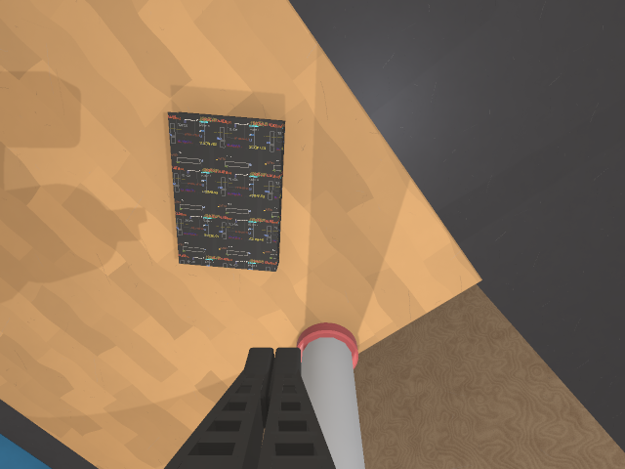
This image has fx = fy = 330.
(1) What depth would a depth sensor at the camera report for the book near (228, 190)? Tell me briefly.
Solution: 37.5 cm, roughly.
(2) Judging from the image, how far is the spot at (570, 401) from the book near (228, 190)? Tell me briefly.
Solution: About 54.5 cm, straight-line.
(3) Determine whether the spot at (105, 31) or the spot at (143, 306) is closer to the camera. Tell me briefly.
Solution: The spot at (105, 31) is in front.
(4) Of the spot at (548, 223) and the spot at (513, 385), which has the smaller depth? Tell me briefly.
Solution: Closer: the spot at (513, 385)
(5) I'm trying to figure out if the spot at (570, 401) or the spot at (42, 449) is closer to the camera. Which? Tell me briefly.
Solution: The spot at (570, 401) is nearer the lens.
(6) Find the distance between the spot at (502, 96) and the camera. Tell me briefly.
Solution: About 103.7 cm from the camera.
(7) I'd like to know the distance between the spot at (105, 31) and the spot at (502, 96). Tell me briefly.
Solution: About 109.6 cm, straight-line.
